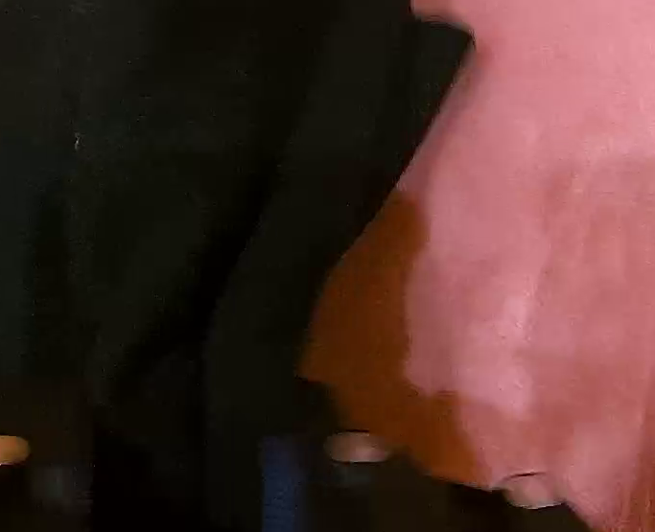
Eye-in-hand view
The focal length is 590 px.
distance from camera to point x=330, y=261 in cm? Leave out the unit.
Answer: 13.4
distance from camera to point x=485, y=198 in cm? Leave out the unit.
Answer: 13.4
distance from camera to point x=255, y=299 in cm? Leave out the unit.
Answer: 12.9
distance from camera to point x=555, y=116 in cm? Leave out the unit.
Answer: 13.5
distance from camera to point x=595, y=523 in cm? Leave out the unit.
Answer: 10.9
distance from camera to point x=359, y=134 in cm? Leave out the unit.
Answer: 13.7
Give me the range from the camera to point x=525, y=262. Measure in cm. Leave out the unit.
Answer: 12.8
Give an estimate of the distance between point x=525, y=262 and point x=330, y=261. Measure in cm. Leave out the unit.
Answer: 4.5
